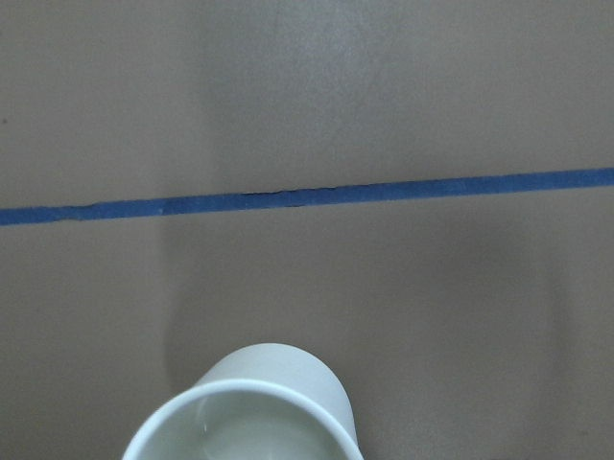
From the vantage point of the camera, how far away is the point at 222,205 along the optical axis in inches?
9.94

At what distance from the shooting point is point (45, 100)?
260mm

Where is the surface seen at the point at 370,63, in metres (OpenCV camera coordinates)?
(0.036, -0.094, 0.252)

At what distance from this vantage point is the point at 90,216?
256 millimetres

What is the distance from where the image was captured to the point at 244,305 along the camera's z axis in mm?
250

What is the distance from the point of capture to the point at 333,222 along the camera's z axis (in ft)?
0.818

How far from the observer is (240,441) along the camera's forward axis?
9.69 inches

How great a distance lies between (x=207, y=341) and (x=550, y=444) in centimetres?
19.5

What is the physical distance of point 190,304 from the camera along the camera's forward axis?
0.825 feet

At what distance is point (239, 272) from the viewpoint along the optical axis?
0.823ft

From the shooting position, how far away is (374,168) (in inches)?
9.82

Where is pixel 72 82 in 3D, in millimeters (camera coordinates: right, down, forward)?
(-138, -86, 260)

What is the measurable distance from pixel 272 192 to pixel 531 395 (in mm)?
180

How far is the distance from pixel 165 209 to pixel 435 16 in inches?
7.42

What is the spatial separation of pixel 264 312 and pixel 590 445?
191 millimetres

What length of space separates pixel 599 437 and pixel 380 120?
21.0cm

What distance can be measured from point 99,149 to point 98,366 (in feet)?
0.408

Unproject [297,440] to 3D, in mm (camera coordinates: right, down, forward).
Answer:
(-6, 117, 246)
